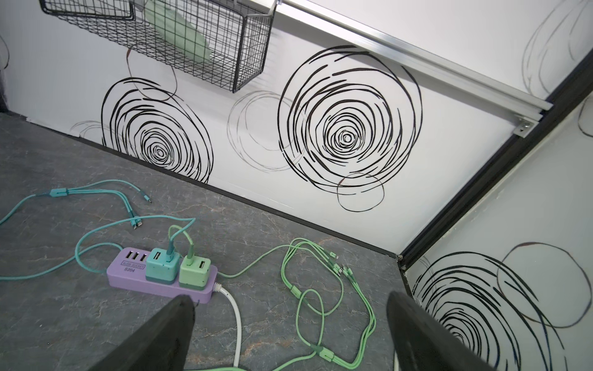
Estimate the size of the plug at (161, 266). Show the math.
Physical size ≈ 4.8 cm
Edge pixels: (159, 282), (165, 250)
Size in pixels = √((165 − 159)² + (282 − 250)²) = 33 px
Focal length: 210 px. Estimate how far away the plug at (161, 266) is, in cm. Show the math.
Depth = focal length × physical size ÷ size in pixels = 210 × 4.8 ÷ 33 = 30.5 cm
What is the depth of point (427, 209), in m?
0.539
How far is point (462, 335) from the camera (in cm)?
41.7
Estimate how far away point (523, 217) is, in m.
0.384
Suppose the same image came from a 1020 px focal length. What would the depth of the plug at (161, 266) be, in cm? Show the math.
Depth = focal length × physical size ÷ size in pixels = 1020 × 4.8 ÷ 33 = 148.4 cm
